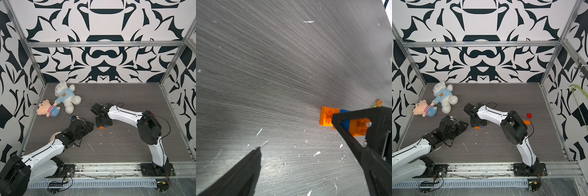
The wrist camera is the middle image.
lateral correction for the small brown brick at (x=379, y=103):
Right.
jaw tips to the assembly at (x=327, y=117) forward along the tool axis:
0.100 m.
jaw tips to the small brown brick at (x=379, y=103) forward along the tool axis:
0.274 m.
